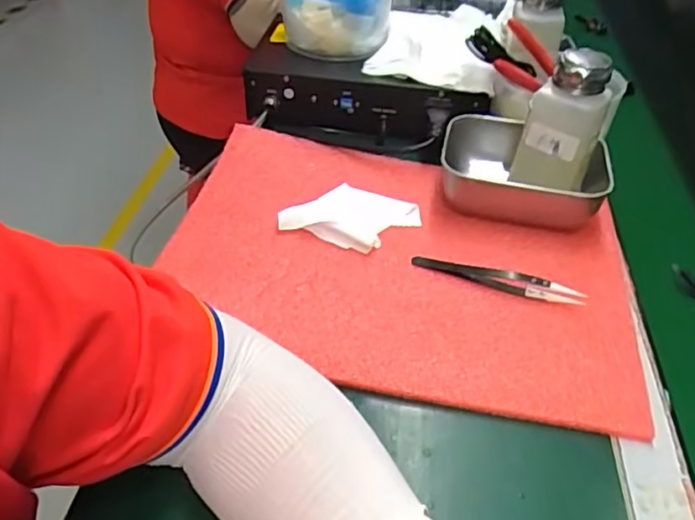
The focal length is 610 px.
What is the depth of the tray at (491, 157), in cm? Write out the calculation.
Edges: (440, 156), (612, 191)
Actual span: about 14.9 cm
Apparent span = sqrt((612 - 440)^2 + (191 - 156)^2) = 176 px
Distance from the camera = focal length * actual span / apparent span = 610 * 14.9 / 176 = 51.6 cm
